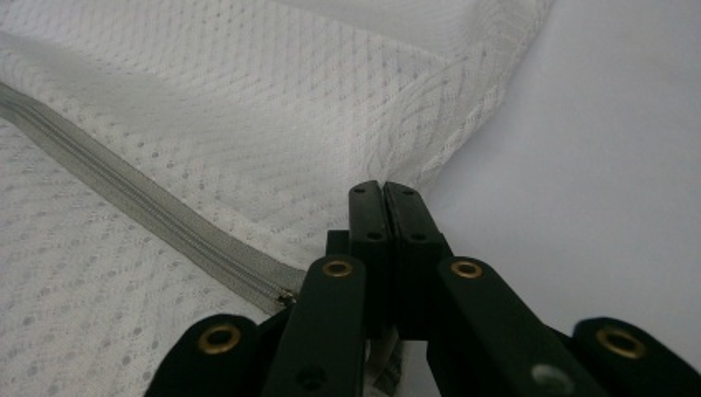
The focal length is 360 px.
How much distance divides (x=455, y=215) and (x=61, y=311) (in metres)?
0.133

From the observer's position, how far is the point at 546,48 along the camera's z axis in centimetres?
17.2

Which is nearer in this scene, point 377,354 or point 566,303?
point 377,354

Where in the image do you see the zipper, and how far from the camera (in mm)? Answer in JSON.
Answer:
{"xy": [141, 205], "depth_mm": 141}

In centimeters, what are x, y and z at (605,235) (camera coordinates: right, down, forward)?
(8.9, 1.3, 12.4)

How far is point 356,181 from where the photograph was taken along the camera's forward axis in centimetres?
12.9

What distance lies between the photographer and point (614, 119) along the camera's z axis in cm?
14.9

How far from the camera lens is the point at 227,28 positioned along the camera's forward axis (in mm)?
188

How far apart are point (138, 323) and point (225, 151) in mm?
73

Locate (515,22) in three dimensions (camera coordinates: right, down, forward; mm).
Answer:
(80, -85, 173)

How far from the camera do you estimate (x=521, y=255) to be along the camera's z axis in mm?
123

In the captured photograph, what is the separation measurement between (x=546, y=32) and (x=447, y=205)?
0.400 ft

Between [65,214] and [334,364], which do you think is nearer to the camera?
[334,364]

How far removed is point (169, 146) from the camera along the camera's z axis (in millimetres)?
153

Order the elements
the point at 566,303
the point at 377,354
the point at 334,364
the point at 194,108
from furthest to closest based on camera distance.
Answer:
the point at 194,108 → the point at 566,303 → the point at 377,354 → the point at 334,364

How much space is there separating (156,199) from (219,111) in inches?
2.06

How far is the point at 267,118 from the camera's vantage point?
16.5 centimetres

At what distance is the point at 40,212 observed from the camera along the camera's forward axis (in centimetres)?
14.6
